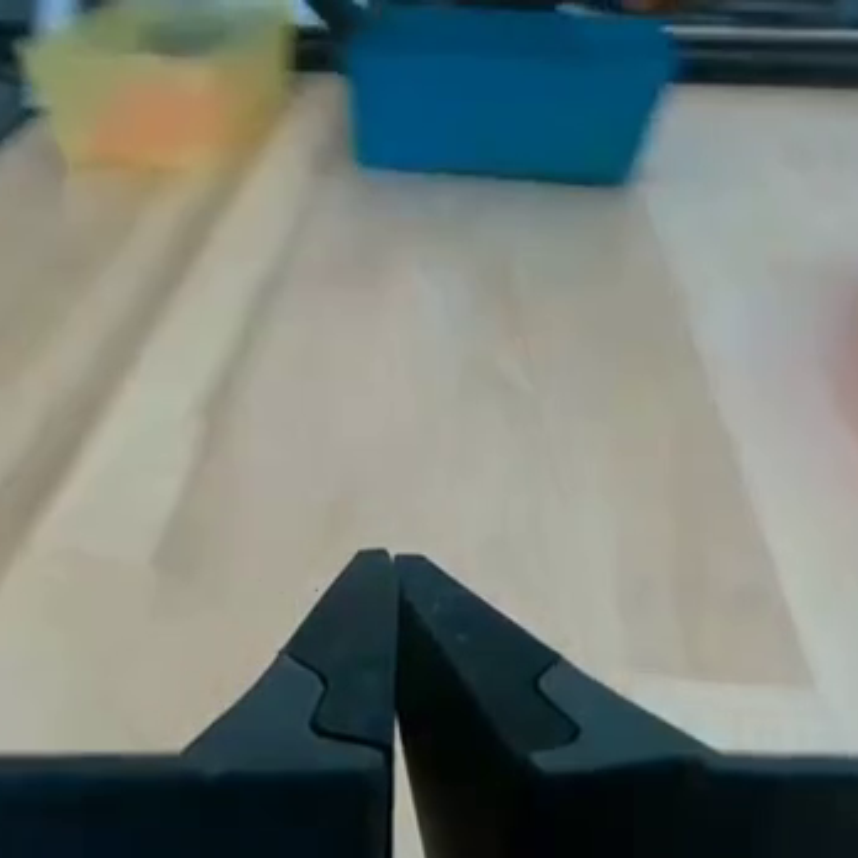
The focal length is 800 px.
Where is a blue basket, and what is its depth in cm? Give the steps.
Pixel: (496, 89)
Opposite edges: (352, 81), (654, 104)
Apparent size = √((654 - 352)² + (104 - 81)²) = 303 px
Real size ≈ 16.9 cm
Distance from the camera = focal length × real size / apparent size = 800 × 16.9 / 303 = 44.6 cm
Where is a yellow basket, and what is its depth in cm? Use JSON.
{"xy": [156, 77], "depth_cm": 47.3}
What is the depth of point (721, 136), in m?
0.53
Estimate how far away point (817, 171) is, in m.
0.48
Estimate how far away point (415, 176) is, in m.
0.49
